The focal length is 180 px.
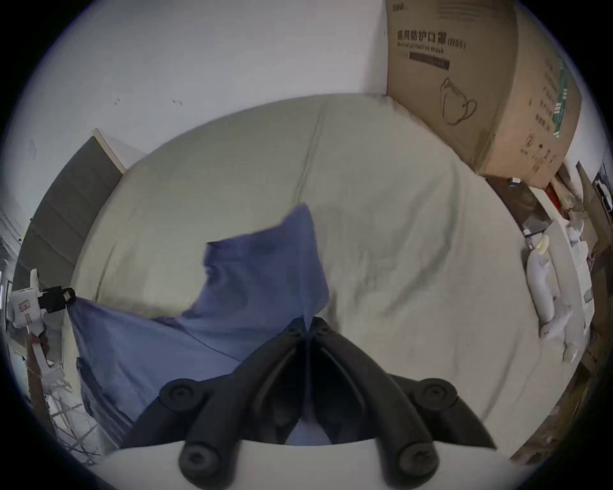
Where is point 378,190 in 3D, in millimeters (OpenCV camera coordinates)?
(110, -83, 256)

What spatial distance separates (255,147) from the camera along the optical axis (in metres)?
0.37

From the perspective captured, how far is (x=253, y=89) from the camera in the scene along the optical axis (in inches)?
21.38

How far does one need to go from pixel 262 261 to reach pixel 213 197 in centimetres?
18.0

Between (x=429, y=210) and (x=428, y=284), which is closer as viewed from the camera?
(x=428, y=284)

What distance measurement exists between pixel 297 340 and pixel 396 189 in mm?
264

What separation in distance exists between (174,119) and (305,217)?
2.942ft

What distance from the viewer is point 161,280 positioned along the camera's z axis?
22.7 cm

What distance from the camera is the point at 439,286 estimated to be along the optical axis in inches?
6.89

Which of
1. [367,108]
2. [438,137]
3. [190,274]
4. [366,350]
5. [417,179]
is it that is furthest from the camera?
[367,108]

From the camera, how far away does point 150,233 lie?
28.7cm

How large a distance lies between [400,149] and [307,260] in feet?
1.02

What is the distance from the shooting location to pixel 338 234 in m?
0.23

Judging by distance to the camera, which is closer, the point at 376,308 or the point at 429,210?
the point at 376,308

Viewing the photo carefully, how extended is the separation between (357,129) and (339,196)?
0.25 m

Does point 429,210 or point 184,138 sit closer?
point 429,210

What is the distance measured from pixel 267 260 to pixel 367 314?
5.08 inches

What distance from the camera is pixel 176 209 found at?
307 millimetres

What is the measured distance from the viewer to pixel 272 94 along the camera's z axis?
57.2 centimetres

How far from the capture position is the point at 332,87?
22.06 inches

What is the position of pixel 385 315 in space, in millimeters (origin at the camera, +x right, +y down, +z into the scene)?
(84, 74, 172)

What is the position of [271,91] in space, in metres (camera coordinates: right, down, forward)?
(-0.142, -0.632, 0.563)

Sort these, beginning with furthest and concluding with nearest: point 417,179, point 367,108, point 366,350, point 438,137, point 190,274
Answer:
1. point 367,108
2. point 438,137
3. point 417,179
4. point 190,274
5. point 366,350
